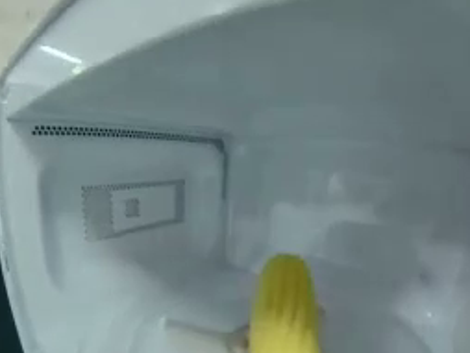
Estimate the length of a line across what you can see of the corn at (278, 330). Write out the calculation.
True span ≈ 4.5 cm
Opposite edges: (248, 330), (319, 330)
Span in the image = 319 - 248 = 71 px
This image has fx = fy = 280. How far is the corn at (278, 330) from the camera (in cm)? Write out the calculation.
Distance from the camera = focal length · true span / span in the image = 280 · 4.5 / 71 = 17.7 cm
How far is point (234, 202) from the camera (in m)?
0.374
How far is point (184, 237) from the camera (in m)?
0.347
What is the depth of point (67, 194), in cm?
21.4
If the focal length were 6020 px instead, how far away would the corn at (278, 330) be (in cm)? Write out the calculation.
Distance from the camera = focal length · true span / span in the image = 6020 · 4.5 / 71 = 381.5 cm
